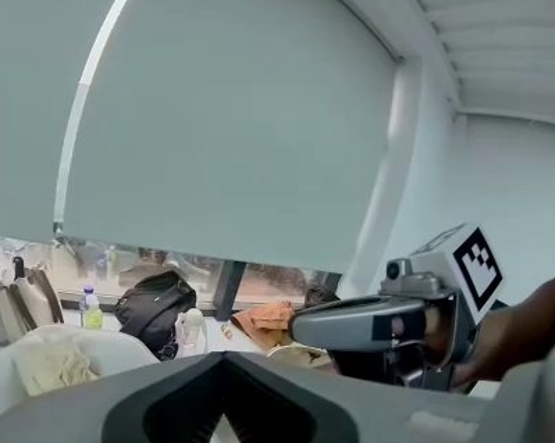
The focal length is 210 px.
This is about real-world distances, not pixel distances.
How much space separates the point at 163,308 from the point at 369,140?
1570 mm

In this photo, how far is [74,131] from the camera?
19.81 inches

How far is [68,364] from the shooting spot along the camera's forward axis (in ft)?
1.013

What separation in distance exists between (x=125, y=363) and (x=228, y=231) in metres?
0.675

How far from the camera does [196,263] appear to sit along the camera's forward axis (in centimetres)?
117.1

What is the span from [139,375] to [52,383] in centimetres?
64.6

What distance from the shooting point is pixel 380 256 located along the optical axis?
1435 mm

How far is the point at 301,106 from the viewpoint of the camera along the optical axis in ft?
3.393

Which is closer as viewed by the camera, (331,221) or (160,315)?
(160,315)

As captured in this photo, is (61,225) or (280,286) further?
(280,286)

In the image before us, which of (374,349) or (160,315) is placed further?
(160,315)

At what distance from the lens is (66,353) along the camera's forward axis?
12.69 inches

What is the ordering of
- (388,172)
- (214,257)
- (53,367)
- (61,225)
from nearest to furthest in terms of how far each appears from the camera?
(53,367)
(61,225)
(214,257)
(388,172)

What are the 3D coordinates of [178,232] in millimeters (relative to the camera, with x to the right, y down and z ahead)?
(-404, 40, 799)

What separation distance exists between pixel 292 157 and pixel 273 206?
26.3cm

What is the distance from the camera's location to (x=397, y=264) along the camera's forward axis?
0.208 metres

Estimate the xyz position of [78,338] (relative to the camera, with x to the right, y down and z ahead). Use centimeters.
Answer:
(-60.3, 35.6, 40.0)

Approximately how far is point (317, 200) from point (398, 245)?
0.657 metres

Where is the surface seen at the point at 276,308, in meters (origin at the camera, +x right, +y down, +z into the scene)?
(0.005, 0.516, 1.184)

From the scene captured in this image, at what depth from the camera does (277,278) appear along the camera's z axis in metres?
1.490

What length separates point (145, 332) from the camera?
0.637 metres

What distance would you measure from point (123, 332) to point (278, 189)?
3.123ft

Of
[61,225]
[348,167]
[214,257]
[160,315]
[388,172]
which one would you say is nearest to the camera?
[61,225]
